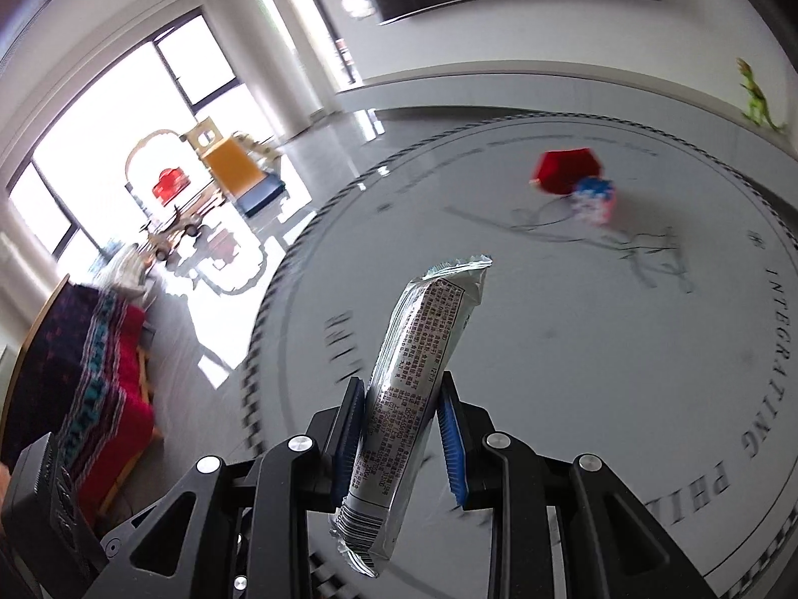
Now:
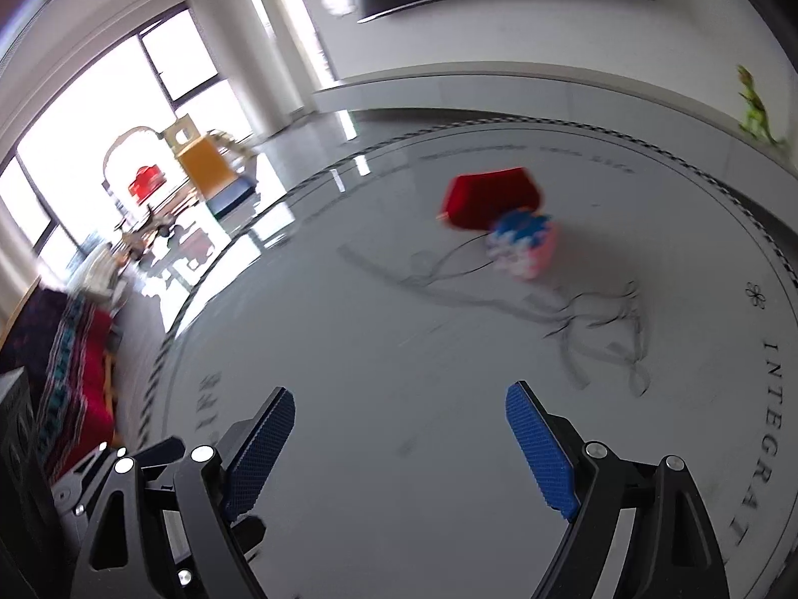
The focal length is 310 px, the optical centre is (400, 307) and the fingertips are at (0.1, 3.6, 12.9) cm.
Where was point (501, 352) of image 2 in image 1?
[596, 269]
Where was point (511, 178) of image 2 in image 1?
[581, 155]
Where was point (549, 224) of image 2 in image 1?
[612, 185]
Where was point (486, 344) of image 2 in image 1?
[585, 264]
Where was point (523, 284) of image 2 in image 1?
[598, 228]
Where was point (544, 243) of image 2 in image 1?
[612, 198]
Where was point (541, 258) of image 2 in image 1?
[609, 209]
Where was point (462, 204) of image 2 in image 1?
[552, 172]
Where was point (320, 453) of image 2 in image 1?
[482, 351]
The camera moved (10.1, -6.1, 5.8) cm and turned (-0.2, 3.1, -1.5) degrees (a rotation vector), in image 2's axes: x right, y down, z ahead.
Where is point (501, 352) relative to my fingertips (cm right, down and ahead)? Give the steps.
Same point in image 1: (596, 269)
Lens distortion: too large to triangulate
Estimated depth ≈ 19.4 cm
Right of the camera ≈ 6.6 cm
Down from the camera ≈ 2.9 cm
Offset = (right, down, depth) - fingertips = (6.6, 2.9, 19.4) - (0.1, 3.6, 12.9) = (6.5, -0.7, 6.5) cm
Would closing now pinch that exact spot? no
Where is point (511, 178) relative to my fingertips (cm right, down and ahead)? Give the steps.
Same point in image 1: (581, 155)
Lens distortion: too large to triangulate
Estimated depth ≈ 21.7 cm
Right of the camera ≈ 8.7 cm
Down from the camera ≈ -10.1 cm
Offset = (right, down, depth) - fingertips = (8.7, -10.1, 21.7) - (0.1, 3.6, 12.9) = (8.6, -13.7, 8.8) cm
Would closing now pinch that exact spot? no
